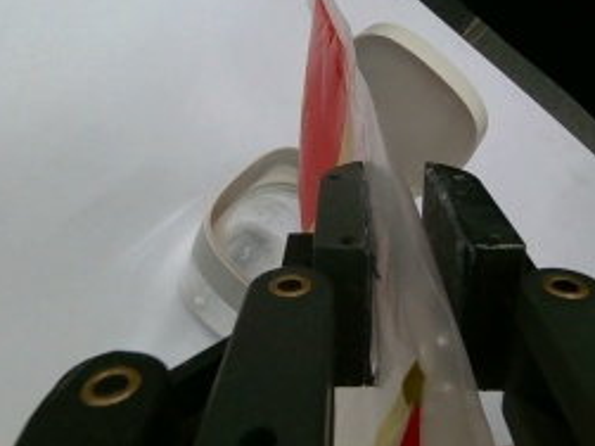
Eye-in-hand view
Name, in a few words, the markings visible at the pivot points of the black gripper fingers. Brass-coloured rings with dark centres
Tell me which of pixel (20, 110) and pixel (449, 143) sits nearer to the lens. Between pixel (20, 110) and pixel (449, 143), the lens is nearest to pixel (449, 143).
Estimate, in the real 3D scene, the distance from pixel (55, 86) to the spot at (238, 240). As the crow flies, pixel (55, 86) to the spot at (238, 240) is 18.4 cm.
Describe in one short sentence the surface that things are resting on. Things are resting on a plain white surface.
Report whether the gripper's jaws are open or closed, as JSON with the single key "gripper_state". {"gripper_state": "open"}
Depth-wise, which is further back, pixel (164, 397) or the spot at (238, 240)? When pixel (164, 397) and the spot at (238, 240) are compared by camera distance, the farther is the spot at (238, 240).
